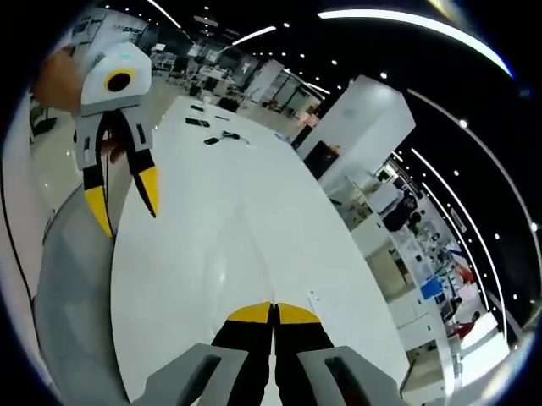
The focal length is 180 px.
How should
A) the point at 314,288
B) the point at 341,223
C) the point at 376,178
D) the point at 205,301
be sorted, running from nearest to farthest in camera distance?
the point at 205,301 → the point at 314,288 → the point at 341,223 → the point at 376,178

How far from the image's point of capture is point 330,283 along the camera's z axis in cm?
66.8

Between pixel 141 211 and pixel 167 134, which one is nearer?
pixel 141 211

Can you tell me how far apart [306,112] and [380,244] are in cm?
545.7

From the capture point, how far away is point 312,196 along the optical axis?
3.668 feet

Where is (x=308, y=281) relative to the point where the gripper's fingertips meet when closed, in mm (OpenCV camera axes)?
(121, 172, 481)

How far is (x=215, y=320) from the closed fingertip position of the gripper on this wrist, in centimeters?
31.0

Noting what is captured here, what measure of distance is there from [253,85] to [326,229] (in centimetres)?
612.1

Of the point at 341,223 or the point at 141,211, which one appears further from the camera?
the point at 341,223

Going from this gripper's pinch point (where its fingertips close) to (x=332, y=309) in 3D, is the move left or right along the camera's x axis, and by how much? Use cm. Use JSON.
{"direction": "right", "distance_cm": 21.2}

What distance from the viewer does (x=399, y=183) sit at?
15.184 feet

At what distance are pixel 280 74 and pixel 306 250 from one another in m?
6.435

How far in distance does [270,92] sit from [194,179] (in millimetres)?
6277

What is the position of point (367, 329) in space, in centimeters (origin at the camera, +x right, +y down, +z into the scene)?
(42.7, 49.5, 59.9)

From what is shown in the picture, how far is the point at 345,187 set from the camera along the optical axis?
3.180m

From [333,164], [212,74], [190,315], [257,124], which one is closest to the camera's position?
[190,315]

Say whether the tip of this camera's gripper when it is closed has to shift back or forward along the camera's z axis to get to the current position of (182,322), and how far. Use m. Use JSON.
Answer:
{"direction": "forward", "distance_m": 0.175}

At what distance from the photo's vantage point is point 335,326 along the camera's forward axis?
0.528 meters

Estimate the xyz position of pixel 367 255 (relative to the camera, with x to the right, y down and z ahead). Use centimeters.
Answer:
(148.2, 58.5, 247.0)

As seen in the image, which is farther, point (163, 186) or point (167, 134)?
point (167, 134)

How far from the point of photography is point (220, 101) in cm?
369.5

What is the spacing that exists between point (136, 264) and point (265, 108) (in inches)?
262.44

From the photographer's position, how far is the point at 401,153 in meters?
4.811

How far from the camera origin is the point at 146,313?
0.265 meters

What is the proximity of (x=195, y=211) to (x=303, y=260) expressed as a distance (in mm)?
428

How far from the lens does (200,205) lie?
552 millimetres

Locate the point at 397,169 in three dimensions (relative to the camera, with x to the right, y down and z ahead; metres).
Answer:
(4.462, -1.738, 5.050)
